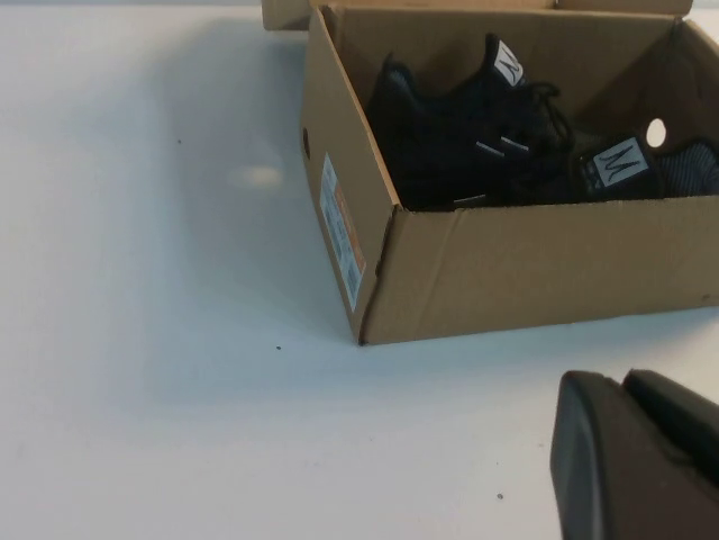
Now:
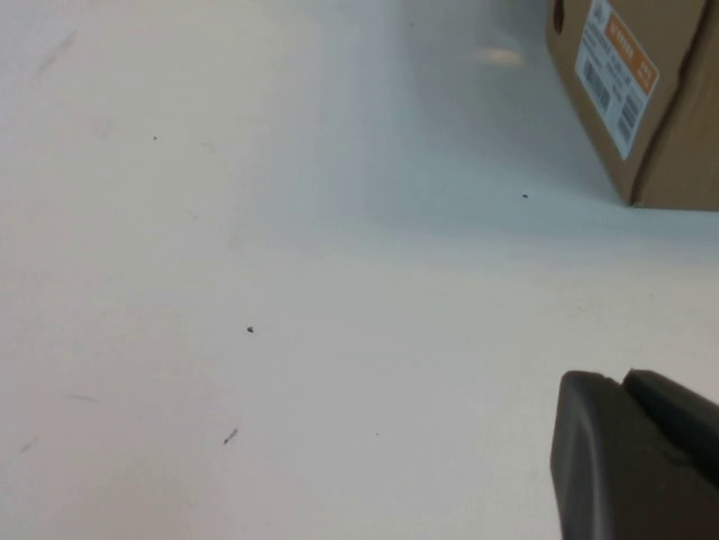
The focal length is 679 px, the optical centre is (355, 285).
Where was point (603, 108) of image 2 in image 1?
[338, 256]
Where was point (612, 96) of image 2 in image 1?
[342, 252]
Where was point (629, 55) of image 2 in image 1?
[349, 230]
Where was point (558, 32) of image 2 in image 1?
[308, 157]
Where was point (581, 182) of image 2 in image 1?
[324, 324]
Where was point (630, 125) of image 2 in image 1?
[353, 288]
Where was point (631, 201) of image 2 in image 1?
[360, 343]
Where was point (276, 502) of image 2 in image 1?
out of view
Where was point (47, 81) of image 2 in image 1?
out of view
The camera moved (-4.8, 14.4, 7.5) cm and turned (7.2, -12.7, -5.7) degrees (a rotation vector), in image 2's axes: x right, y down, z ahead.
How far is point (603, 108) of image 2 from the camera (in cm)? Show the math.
In image 1: (338, 256)
Lens distortion: small
With the camera's turn undone = (338, 256) rotated by (-7.2, 12.7, 5.7) degrees = (489, 348)
Shift in y = 348 - 108 = 240 px
Pixels from centre = 348 - 285 = 63 px
Depth = (focal length · move down - pixels from centre · move ahead) / shift = (679 · 14.4 - 63 · 7.5) / 240 = (9777.6 - 472.5) / 240 = 9305.1 / 240 = 38.8 cm
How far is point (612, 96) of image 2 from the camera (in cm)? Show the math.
In image 1: (342, 252)
Lens distortion: small
With the camera's turn undone = (342, 252) rotated by (-7.2, 12.7, 5.7) degrees = (494, 344)
Shift in y = 344 - 96 = 248 px
Pixels from centre = 344 - 285 = 59 px
Depth = (focal length · move down - pixels from centre · move ahead) / shift = (679 · 14.4 - 59 · 7.5) / 248 = (9777.6 - 442.5) / 248 = 9335.1 / 248 = 37.6 cm
